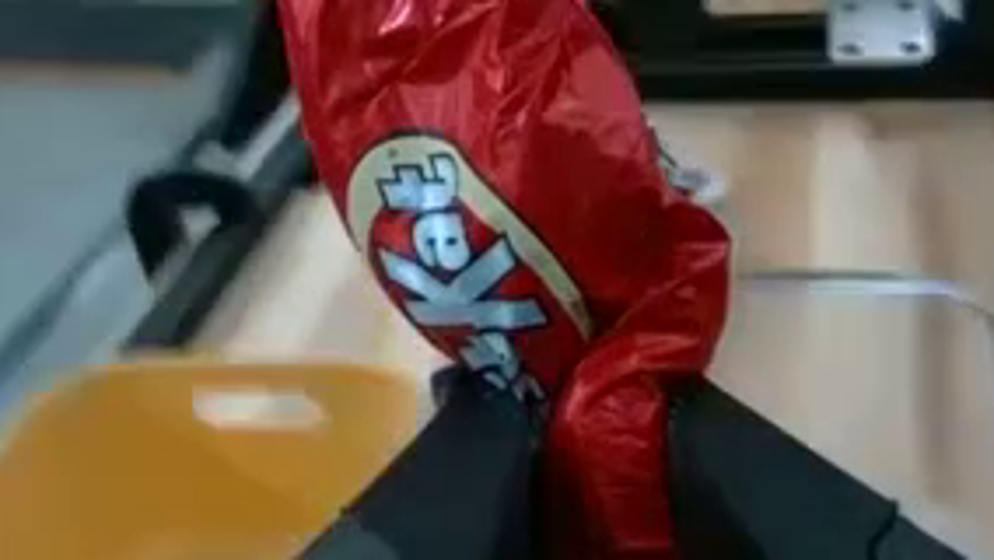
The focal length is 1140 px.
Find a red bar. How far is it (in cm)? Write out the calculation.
Pixel: (481, 211)
Edge pixels: (379, 279), (655, 150)
Span in the image = sqrt((655 - 379)^2 + (279 - 150)^2) = 305 px
True span: about 2.7 cm
Depth = focal length * true span / span in the image = 1140 * 2.7 / 305 = 10.1 cm
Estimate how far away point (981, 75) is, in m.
0.588
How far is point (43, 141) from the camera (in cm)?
277.8
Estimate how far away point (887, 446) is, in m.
0.407
